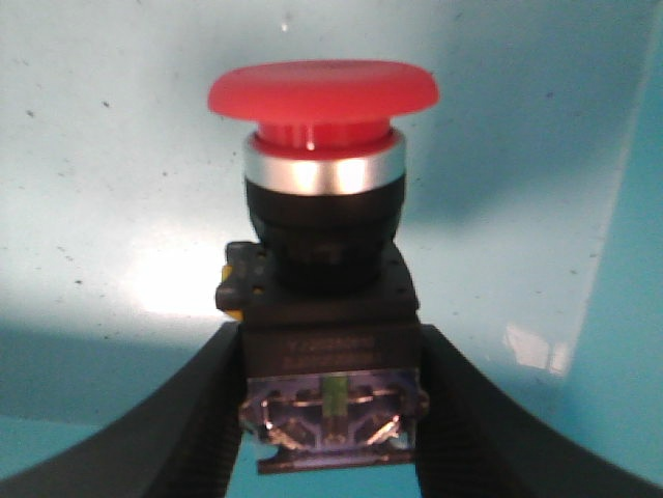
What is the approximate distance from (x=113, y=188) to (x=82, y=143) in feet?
0.054

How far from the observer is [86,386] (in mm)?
188

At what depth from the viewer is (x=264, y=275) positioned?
0.352ft

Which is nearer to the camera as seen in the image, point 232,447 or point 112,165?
point 232,447

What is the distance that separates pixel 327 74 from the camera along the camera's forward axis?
0.090 meters

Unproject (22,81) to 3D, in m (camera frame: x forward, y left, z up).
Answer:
(0.159, 0.095, 0.048)

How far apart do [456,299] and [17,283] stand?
6.02 inches

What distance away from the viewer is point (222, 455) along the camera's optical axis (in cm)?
8.9

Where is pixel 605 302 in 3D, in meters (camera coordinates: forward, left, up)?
(0.163, -0.088, -0.021)

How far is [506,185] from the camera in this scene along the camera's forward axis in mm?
171

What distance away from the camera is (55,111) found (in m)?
0.162

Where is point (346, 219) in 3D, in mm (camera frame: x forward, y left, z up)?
(91, -3, 3)

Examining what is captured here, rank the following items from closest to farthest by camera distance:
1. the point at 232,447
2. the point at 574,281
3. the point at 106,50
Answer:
1. the point at 232,447
2. the point at 106,50
3. the point at 574,281

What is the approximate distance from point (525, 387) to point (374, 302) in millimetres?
121

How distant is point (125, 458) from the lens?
64mm

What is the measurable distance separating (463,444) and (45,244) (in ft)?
0.505

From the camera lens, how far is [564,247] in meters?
0.178

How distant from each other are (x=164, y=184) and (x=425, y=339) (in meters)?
0.105

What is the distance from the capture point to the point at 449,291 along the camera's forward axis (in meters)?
0.181

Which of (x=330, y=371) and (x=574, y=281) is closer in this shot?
(x=330, y=371)

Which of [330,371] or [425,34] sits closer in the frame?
[330,371]

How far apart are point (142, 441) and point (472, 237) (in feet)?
0.442

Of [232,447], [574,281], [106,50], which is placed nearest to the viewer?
[232,447]
